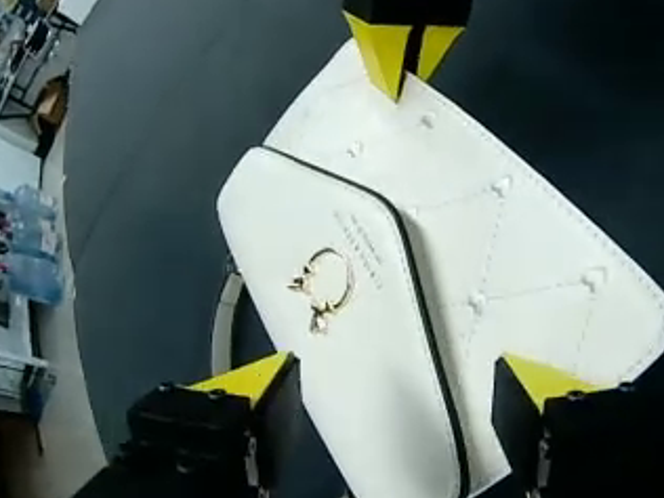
> Camera-to-small gold clasp near (316, 291) range?
7.1 in
> Check: the surface at (446, 351) nearer than 3 in to camera? Write 1 for yes and 0 for no.
0
> Report the depth value at the surface at (396, 32).
6.4 in
> Distance of the surface at (589, 364) from the lens?
4.4 in
> Depth estimate for the surface at (471, 139), please.
6.2 in
> what depth is the surface at (566, 419) at
2.8 in
